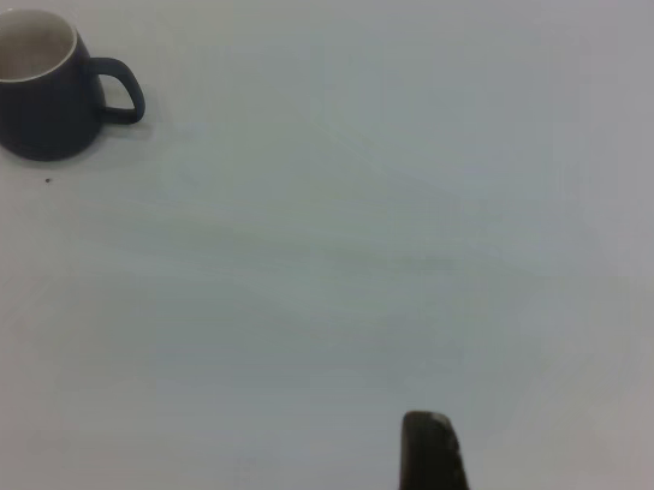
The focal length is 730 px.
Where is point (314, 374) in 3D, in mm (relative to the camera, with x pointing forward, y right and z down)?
(494, -9, 88)

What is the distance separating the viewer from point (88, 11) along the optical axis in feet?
2.223

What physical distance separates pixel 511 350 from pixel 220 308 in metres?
0.206

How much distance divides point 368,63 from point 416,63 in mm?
43

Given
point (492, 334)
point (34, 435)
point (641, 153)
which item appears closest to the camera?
point (34, 435)

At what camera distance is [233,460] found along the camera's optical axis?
1.510 ft

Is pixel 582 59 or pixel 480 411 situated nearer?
pixel 480 411

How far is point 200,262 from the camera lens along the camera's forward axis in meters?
0.538

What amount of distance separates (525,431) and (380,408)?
95 millimetres

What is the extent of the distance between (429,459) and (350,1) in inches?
25.45

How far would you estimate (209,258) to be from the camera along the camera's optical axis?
0.540m

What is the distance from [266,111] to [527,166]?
21.9cm

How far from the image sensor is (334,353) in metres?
0.503

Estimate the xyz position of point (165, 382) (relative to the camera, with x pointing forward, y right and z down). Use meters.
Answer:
(0.486, -0.108, 0.092)

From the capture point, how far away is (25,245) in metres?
0.539

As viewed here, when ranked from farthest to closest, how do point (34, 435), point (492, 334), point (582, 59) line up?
1. point (582, 59)
2. point (492, 334)
3. point (34, 435)

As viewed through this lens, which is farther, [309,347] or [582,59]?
[582,59]

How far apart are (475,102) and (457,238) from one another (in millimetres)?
142

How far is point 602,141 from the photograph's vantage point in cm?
61.7

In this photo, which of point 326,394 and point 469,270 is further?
point 469,270

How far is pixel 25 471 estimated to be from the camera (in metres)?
0.450

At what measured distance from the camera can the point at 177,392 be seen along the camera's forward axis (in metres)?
0.483

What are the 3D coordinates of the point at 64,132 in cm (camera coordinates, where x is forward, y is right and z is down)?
(55.7, -20.0, -8.6)
